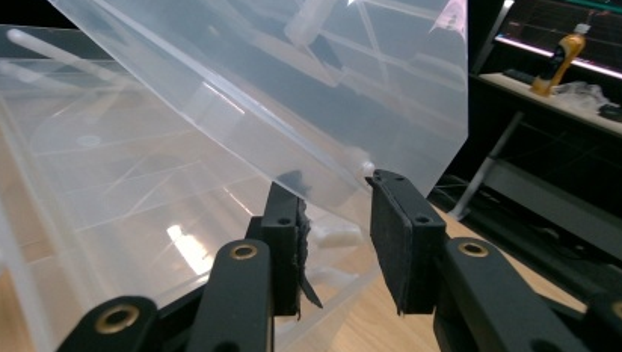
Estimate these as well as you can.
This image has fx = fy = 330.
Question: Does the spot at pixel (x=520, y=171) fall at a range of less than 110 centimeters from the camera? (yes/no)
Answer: No

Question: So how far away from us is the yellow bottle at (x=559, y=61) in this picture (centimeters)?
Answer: 103.6 centimeters

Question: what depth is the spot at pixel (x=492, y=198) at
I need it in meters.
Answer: 1.953 meters

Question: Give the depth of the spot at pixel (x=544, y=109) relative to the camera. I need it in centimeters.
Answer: 92.3 centimeters

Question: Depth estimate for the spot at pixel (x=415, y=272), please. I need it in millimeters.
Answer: 75 millimeters

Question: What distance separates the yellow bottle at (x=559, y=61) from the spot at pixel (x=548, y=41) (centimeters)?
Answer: 31.1 centimeters

